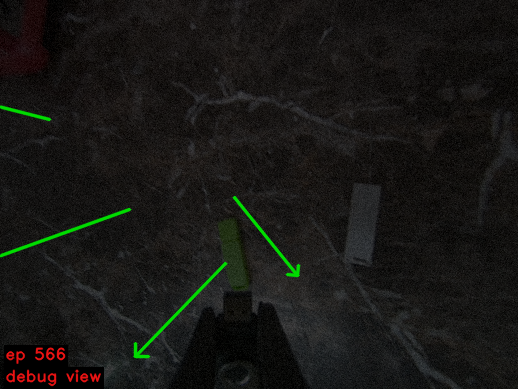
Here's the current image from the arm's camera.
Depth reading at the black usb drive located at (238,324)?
0.085 meters.
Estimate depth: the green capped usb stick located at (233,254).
0.196 meters.
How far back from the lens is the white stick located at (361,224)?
0.169 meters.
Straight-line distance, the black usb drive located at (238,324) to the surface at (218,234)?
0.131 meters.
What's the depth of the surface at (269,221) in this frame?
0.197 meters.
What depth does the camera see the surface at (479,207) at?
0.159 meters.
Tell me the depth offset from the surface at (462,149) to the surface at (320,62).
0.026 meters.
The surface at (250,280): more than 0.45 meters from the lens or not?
No.
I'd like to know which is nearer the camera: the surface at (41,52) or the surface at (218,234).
The surface at (218,234).
